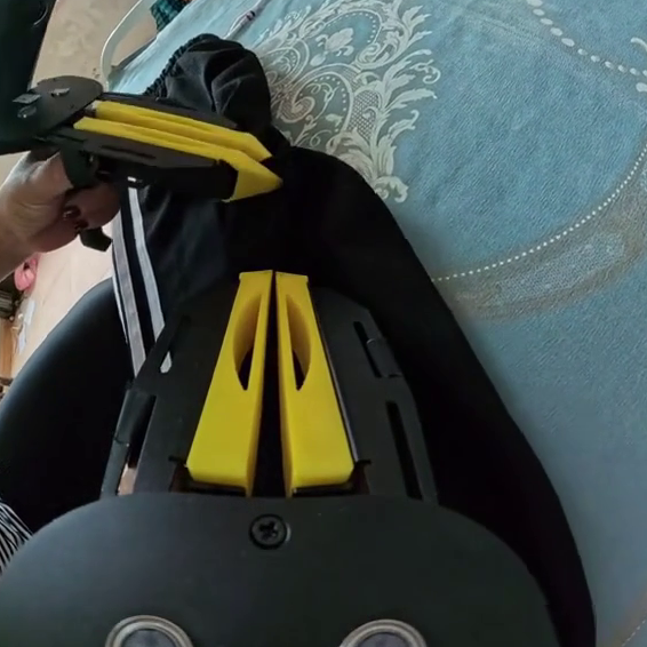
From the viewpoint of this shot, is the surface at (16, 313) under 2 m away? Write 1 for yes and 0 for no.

0

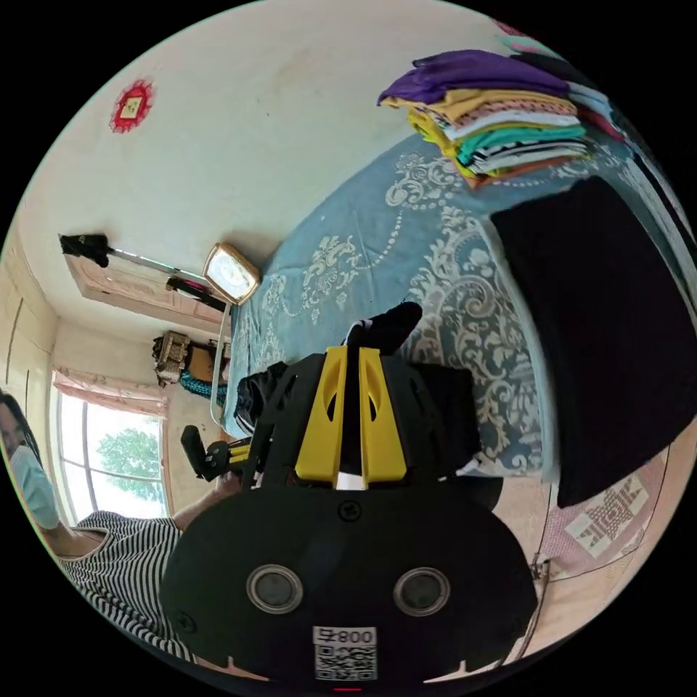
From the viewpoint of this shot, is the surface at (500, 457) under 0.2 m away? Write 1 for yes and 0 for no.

0

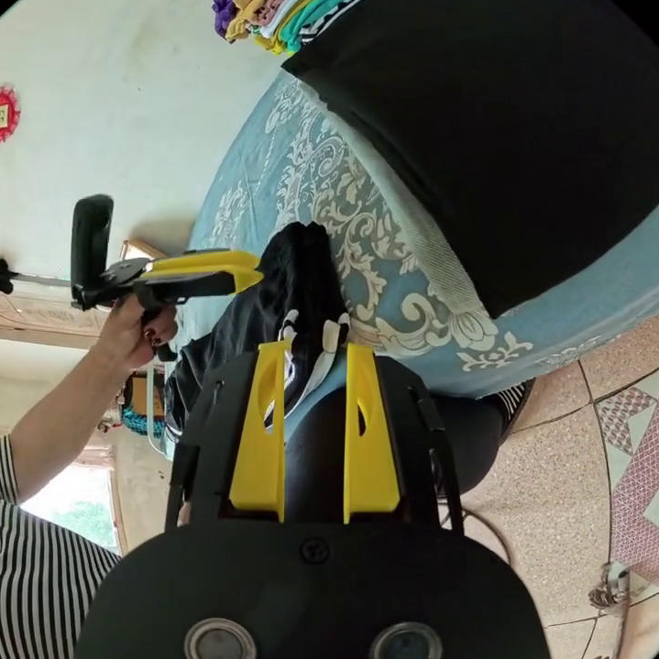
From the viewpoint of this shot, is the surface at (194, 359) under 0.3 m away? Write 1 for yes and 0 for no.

0

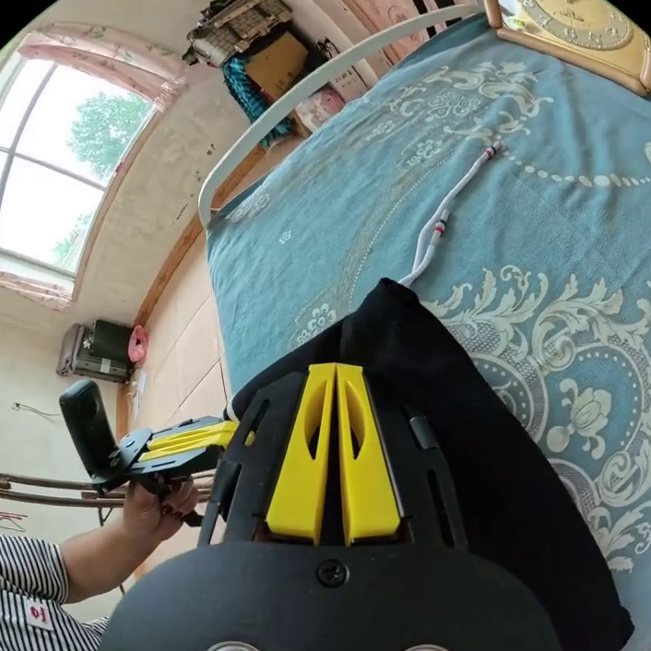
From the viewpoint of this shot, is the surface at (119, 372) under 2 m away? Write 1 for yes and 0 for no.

0

